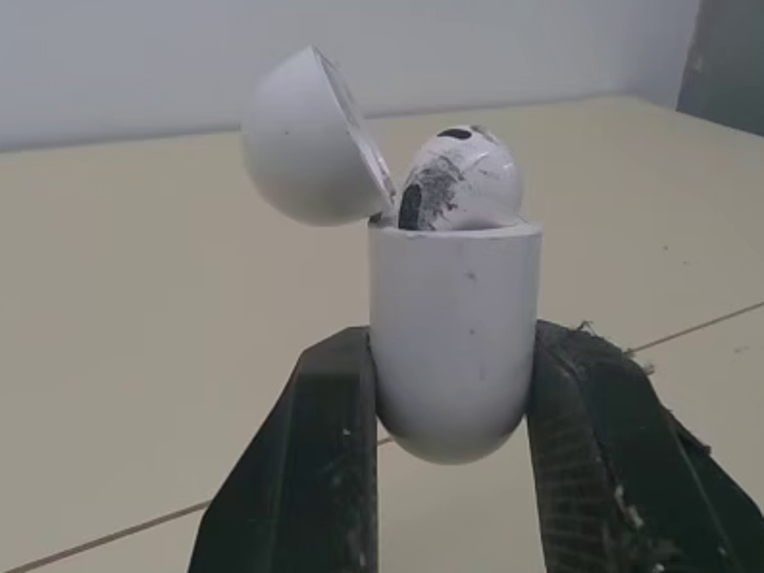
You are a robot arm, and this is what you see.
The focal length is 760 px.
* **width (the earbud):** 1.3 cm.
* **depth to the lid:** 8.3 cm.
